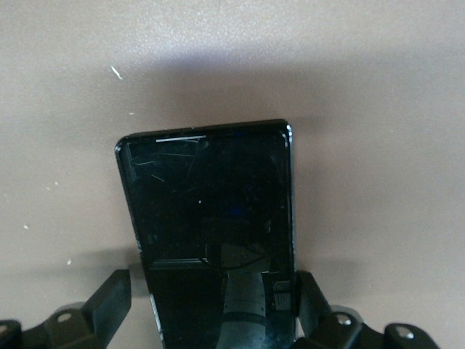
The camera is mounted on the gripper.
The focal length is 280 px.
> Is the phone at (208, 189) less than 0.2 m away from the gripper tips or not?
Yes
